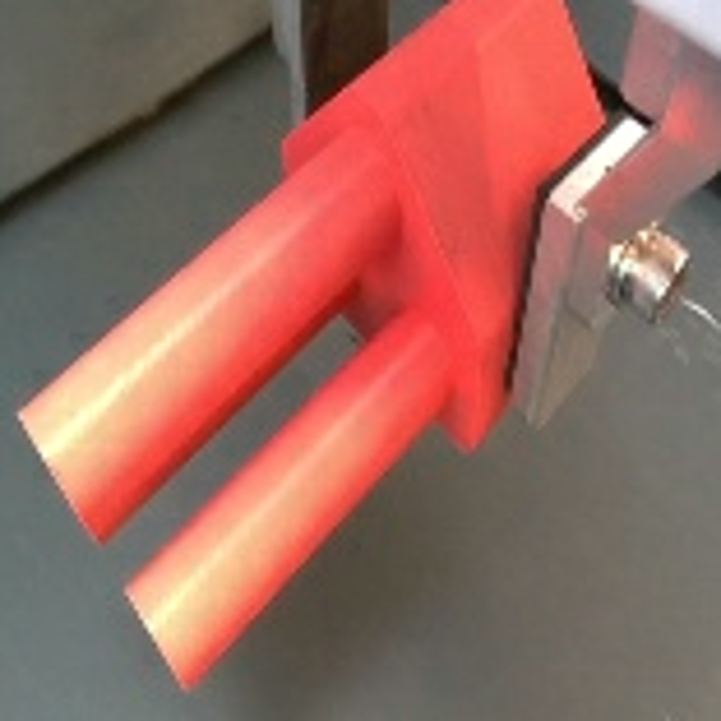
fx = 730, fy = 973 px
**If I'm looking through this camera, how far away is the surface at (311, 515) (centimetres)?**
12.4cm from the camera.

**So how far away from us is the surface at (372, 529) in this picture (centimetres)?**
Around 19.3cm.

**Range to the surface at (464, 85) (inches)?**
I'd say 5.0in.

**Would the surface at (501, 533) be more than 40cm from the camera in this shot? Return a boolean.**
false

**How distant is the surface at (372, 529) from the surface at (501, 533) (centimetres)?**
Roughly 3.5cm.

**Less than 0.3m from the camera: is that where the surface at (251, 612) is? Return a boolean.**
true

